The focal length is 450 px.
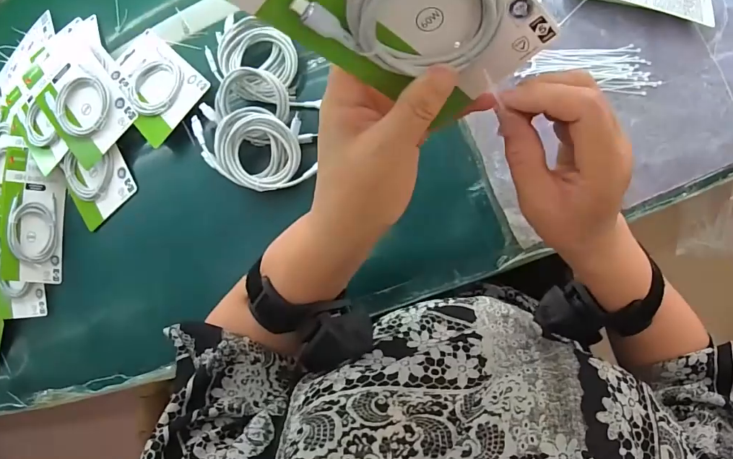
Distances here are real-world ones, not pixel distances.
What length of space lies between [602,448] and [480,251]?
0.261 m

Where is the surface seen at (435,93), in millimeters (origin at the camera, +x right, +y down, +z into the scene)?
(34, -70, 220)

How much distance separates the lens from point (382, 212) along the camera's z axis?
24.9 cm

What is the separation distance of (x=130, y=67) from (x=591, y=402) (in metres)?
0.638

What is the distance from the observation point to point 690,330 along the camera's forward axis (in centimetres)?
28.5

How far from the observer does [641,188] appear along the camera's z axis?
404 mm

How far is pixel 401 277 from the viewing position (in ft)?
1.474

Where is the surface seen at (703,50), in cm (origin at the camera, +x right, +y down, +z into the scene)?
(41.1, -22.4, 40.0)

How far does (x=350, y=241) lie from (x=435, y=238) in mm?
204

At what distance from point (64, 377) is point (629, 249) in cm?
72.5

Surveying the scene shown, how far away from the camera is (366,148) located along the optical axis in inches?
9.11

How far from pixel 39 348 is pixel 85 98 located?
38.8 cm

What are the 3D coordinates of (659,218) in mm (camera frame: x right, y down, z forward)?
(802, -29, 1031)

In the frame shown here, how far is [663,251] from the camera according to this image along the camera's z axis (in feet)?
3.503

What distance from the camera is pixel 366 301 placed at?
45.5 cm

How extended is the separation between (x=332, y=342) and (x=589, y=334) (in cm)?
21.5

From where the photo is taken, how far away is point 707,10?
14.63 inches

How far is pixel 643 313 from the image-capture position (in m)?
0.278
